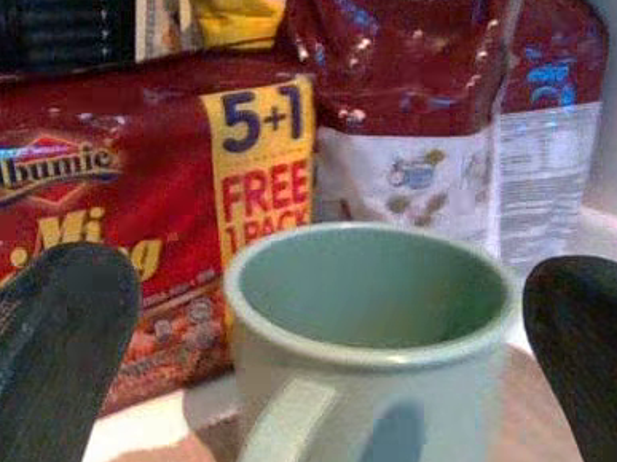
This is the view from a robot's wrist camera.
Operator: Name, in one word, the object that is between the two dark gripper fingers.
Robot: Mug
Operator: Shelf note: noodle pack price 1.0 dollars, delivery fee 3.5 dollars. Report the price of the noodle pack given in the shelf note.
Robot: The noodle pack is priced at 1.0 dollars.
Operator: Work out which of pixel [243, 333] and pixel [45, 137] is closer to the camera.
Robot: Pixel [243, 333]
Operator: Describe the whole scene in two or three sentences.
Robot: A pale green mug stands between two dark gripper fingers. Behind it are a red packet with a yellow promotional strip and dark red and white bags, with more items partly visible at the top left.
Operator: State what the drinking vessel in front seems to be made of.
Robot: Glazed ceramic
Operator: Looking at this photo, what's the depth of the red noodle pack at pixel [48, 231]? I need it in centimetres.
Robot: 21.4 centimeters
Operator: Camera distance of the red noodle packet at pixel [0, 231]? I need it in centimetres.
Robot: 20.6 centimeters
Operator: Is the green mug at pixel [359, 407] at less than 20 centimeters from the camera? Yes or no?
Robot: Yes
